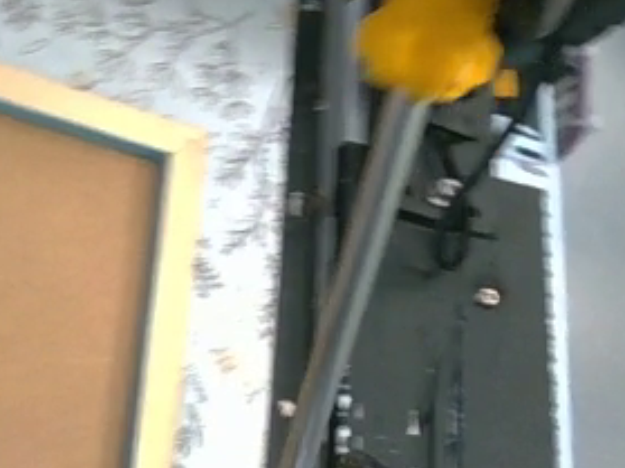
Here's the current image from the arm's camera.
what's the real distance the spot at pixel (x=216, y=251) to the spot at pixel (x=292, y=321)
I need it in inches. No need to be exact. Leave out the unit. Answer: 2
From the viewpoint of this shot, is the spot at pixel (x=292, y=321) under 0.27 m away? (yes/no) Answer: No.
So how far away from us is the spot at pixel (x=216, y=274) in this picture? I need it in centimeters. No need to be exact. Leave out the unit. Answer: 40
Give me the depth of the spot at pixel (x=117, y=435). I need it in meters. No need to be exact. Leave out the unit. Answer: 0.34
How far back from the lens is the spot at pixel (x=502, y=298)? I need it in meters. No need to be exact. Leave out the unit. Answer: 0.48
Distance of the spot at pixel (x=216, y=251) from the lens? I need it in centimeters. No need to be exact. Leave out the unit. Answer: 41
